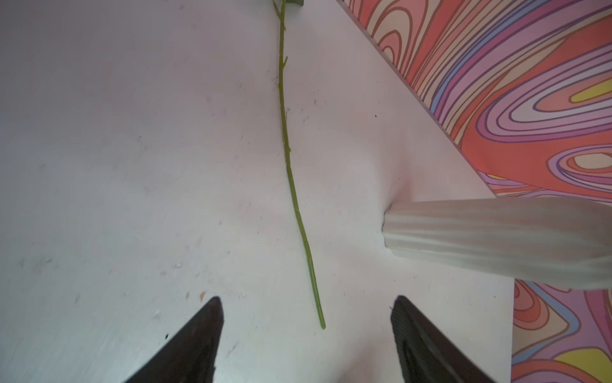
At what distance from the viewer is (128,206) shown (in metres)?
0.17

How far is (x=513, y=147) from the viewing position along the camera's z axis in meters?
0.49

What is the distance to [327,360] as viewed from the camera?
0.864 ft

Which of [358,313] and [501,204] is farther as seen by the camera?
[358,313]

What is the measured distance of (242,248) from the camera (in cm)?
22.0

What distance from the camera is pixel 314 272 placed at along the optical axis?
264 mm

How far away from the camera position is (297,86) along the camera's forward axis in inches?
10.78

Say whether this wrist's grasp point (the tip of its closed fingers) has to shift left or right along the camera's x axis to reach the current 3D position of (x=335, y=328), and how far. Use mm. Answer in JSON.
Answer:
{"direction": "right", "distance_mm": 36}

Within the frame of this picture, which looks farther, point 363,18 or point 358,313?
point 363,18

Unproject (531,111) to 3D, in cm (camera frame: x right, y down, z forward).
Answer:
(42.9, -13.7, 41.0)

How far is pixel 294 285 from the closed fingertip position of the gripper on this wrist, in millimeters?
164

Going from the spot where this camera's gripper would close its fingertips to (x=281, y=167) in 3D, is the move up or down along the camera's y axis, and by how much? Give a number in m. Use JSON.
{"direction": "up", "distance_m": 0.073}

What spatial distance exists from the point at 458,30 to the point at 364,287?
1.318ft

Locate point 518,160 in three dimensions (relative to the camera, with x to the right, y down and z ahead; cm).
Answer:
(50.8, -6.2, 51.5)

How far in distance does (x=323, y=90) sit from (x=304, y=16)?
0.10m

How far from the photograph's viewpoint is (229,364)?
206 mm

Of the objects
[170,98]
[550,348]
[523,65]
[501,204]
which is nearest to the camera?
[170,98]

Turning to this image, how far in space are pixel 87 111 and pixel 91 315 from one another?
145mm

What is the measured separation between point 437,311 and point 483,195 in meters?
0.33

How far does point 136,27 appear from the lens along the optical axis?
188 millimetres

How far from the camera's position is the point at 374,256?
0.32 m

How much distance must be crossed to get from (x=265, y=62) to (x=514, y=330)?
915 millimetres

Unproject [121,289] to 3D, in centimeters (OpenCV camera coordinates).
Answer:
(-14.8, 7.5, 16.9)

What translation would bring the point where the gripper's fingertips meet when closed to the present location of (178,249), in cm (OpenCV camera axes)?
(-11.5, 0.0, 9.7)

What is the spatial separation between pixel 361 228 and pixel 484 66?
34.7 centimetres

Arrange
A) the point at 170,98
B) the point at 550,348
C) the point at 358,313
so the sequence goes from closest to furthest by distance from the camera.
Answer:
the point at 170,98 → the point at 358,313 → the point at 550,348
